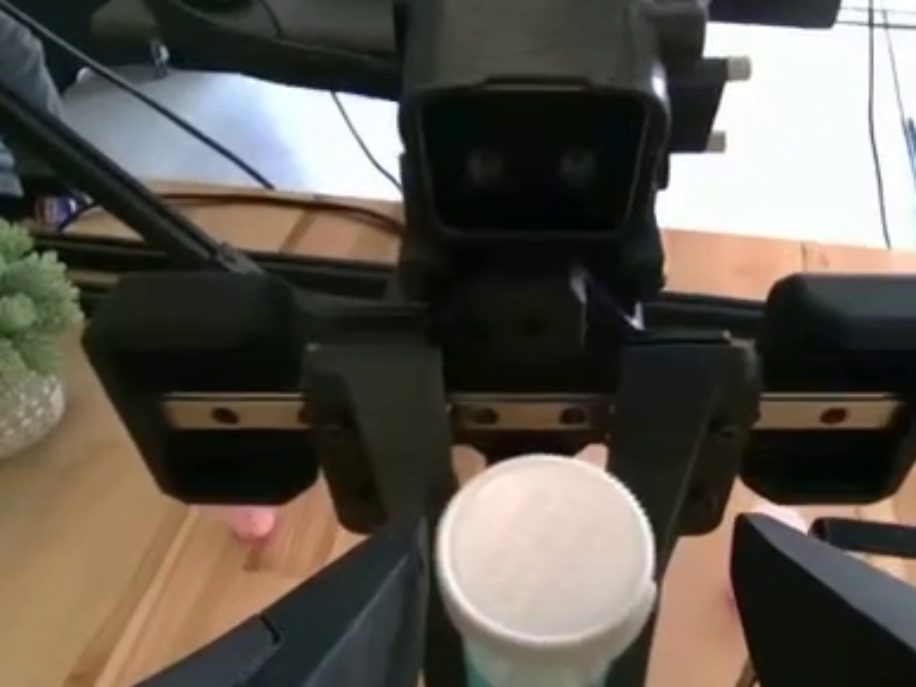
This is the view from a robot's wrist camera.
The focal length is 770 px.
For the white cap seen at (544, 532), give the up-or-down offset from the gripper's boresight in the wrist image. (in mm) Format: JSON Use signs: + is up.

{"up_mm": 8}

Compute the lateral displacement of the white cap seen at (544, 532) from the center of the fingertips. (in mm) Format: JSON Use signs: + is right.

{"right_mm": -8}

What's the depth to the white cap seen at (544, 532), in mm? Format: JSON

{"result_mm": 97}

